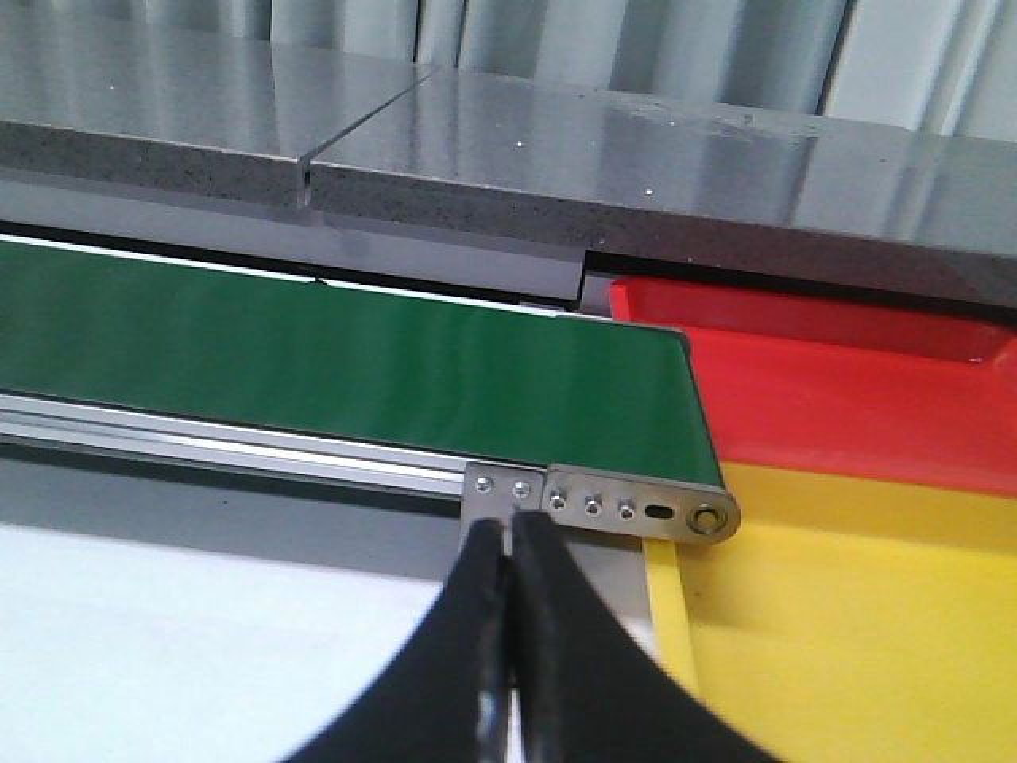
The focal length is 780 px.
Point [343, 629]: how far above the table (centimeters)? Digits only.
0.0
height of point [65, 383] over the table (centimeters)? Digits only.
6.5
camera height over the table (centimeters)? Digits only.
27.7
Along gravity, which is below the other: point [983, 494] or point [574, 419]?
point [983, 494]
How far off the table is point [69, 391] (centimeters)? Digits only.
6.5
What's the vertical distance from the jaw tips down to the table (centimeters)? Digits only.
18.7
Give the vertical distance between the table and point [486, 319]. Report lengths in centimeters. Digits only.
5.3
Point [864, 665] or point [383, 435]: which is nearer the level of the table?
point [864, 665]
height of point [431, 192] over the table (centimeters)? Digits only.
4.8
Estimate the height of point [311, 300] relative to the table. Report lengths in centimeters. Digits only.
5.4
